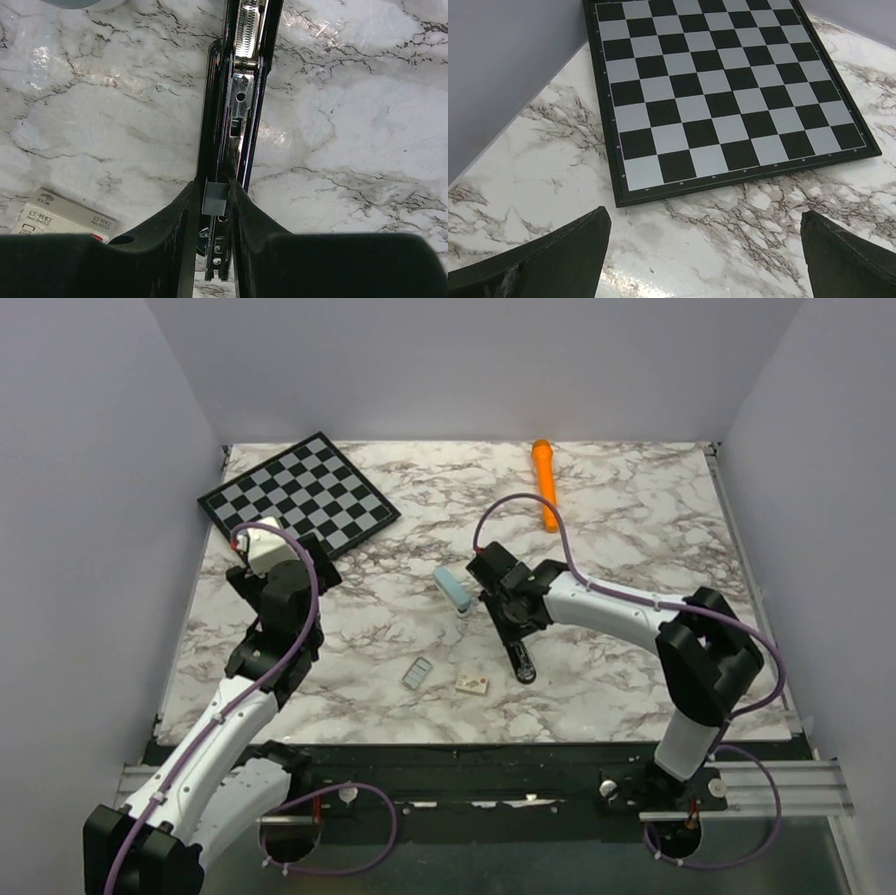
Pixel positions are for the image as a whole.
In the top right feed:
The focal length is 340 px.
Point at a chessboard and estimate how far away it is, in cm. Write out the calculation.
Position in the image: (716, 87)
Opposite edges: (599, 102), (829, 59)
Apparent size = √((829 - 599)² + (102 - 59)²) = 234 px
Actual size ≈ 31.3 cm
Distance = focal length × actual size / apparent size = 340 × 31.3 / 234 = 45.5 cm
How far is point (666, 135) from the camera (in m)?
0.377
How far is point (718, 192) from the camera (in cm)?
37.8
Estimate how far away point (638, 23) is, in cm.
45.1
